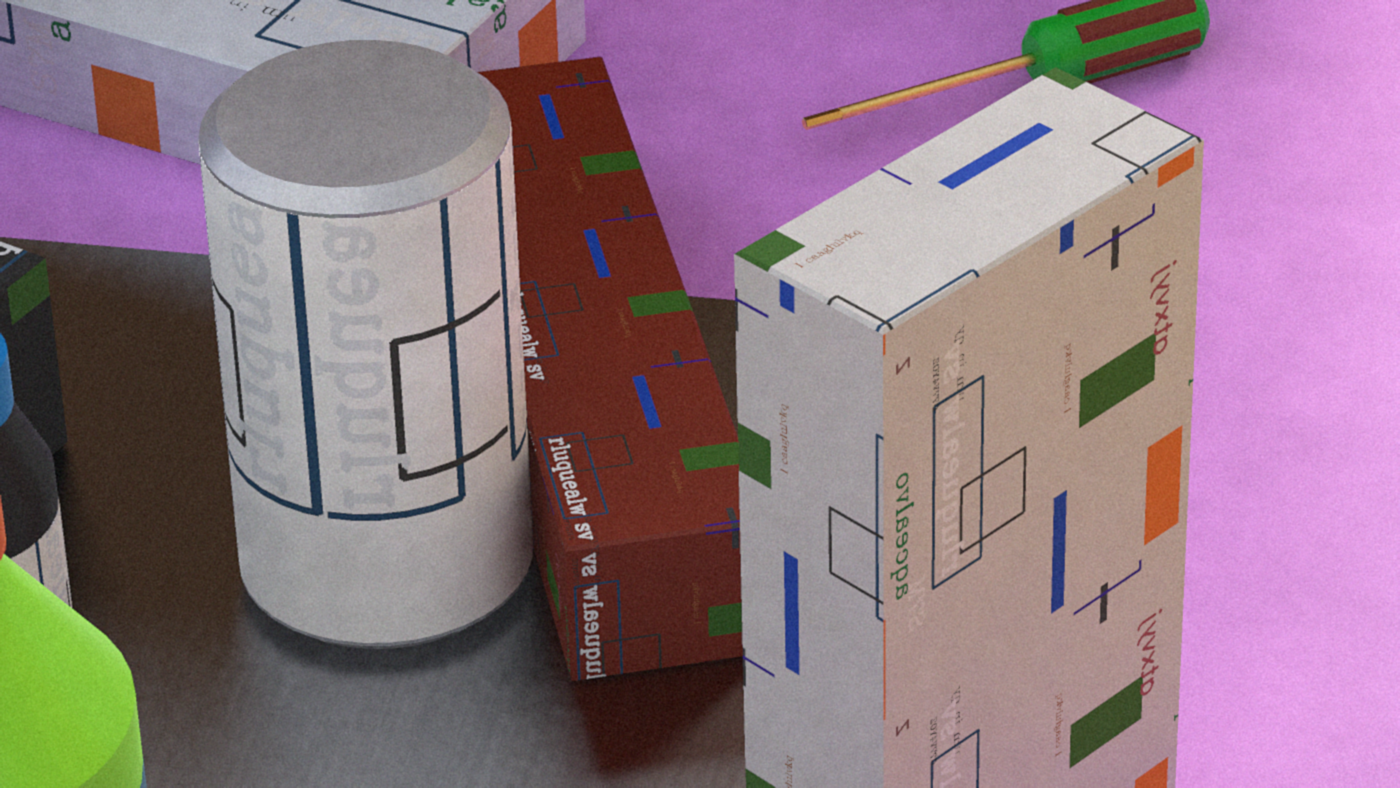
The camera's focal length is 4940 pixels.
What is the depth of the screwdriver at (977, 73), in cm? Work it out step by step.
Actual size ≈ 11.4 cm
Endpoints: (802, 124), (1207, 8)
Apparent size = √((1207 - 802)² + (124 - 8)²) = 421 px
Distance = focal length × actual size / apparent size = 4940 × 11.4 / 421 = 133.8 cm
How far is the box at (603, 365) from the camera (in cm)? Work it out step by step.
Actual size ≈ 4.2 cm
Endpoints: (524, 375), (707, 354)
Apparent size = √((707 - 524)² + (375 - 354)²) = 184 px
Distance = focal length × actual size / apparent size = 4940 × 4.2 / 184 = 112.8 cm
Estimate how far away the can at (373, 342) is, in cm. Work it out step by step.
Actual size ≈ 13.4 cm
Endpoints: (345, 41), (403, 646)
Apparent size = √((403 - 345)² + (646 - 41)²) = 608 px
Distance = focal length × actual size / apparent size = 4940 × 13.4 / 608 = 108.9 cm
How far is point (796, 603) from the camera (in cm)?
94.0
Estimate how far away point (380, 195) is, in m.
1.021
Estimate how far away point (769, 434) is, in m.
0.922
